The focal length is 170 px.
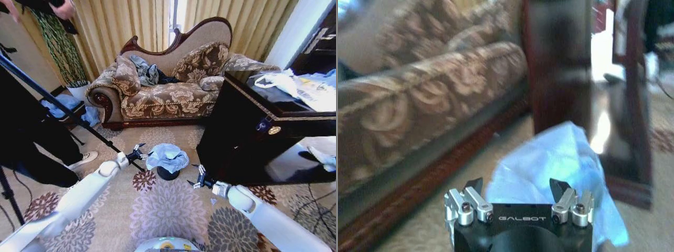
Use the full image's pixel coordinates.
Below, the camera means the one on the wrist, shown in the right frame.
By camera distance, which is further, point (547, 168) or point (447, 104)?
point (447, 104)

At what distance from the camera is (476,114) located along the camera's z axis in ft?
3.063

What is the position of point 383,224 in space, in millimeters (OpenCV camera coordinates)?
(-438, 253, 596)

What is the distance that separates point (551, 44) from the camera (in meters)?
0.693

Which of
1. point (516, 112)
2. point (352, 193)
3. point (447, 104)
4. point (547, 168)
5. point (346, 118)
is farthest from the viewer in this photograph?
point (516, 112)

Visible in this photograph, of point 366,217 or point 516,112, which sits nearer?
point 366,217

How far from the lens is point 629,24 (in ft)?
1.699

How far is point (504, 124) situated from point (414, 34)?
798 mm

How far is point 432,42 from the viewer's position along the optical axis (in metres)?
1.272

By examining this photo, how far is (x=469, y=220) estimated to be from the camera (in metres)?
0.126

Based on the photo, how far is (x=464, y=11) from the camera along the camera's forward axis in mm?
1564

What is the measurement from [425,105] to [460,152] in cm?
26.9

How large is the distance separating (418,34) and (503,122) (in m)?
0.780

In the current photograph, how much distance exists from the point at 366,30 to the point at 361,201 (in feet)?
3.563

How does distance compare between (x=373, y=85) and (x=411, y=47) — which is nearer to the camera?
(x=373, y=85)

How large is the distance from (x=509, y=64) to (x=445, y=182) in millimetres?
628

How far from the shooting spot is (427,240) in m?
0.639

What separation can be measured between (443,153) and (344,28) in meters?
1.051

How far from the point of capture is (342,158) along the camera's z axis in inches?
18.19

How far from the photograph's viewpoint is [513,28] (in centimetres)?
122.8

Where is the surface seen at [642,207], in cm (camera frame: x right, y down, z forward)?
(47.5, 21.2, 60.4)

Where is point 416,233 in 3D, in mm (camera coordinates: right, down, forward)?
(-366, 312, 670)

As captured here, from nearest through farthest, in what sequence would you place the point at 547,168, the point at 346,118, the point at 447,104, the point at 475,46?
the point at 547,168, the point at 346,118, the point at 447,104, the point at 475,46
